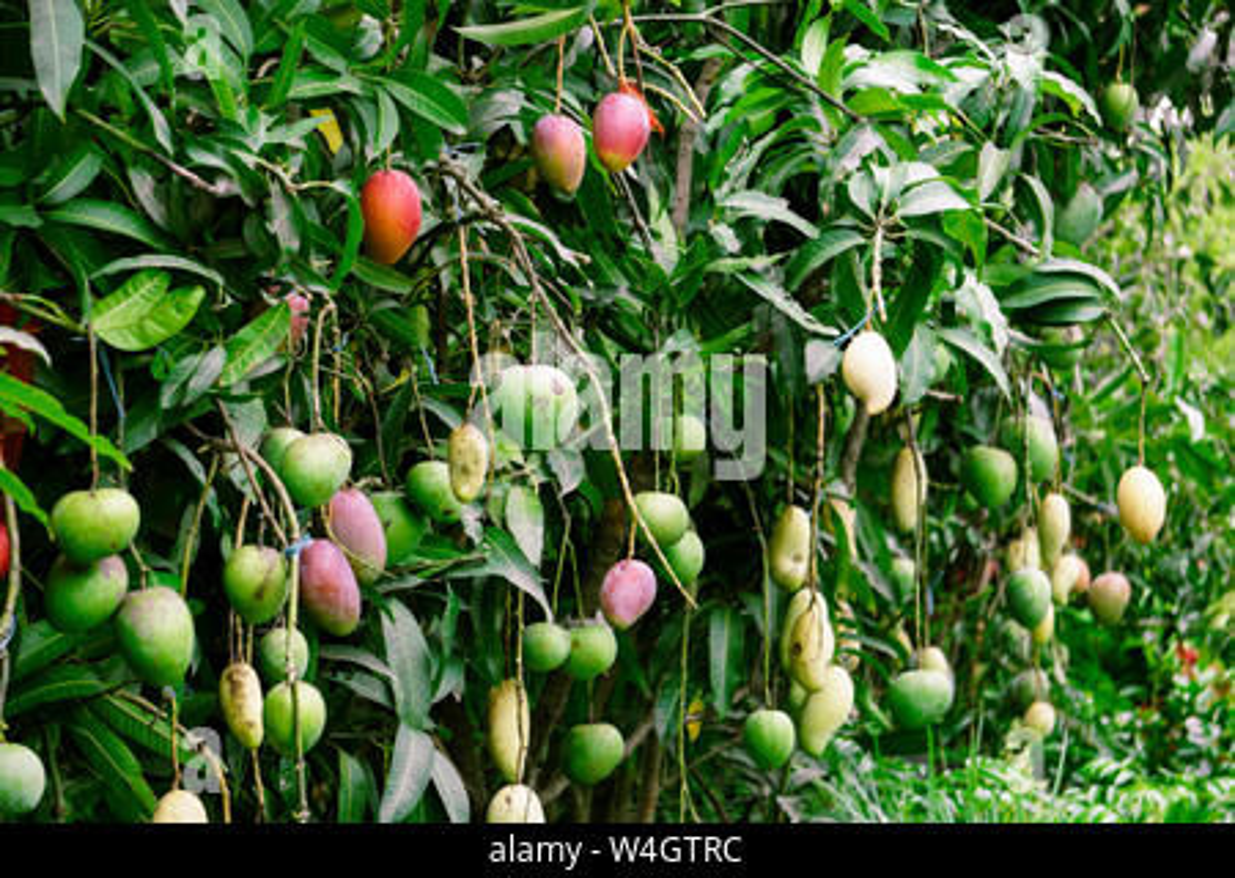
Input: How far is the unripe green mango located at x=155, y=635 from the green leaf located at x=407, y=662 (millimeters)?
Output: About 472 mm apart.
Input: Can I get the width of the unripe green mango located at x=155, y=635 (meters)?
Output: About 0.096 m, judging by the image.
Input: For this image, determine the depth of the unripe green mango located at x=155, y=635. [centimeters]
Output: Maybe 223.4 cm.
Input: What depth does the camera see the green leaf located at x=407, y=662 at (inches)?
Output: Close to 104.4 in.
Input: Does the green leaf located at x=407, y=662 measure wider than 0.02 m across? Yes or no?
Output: Yes.
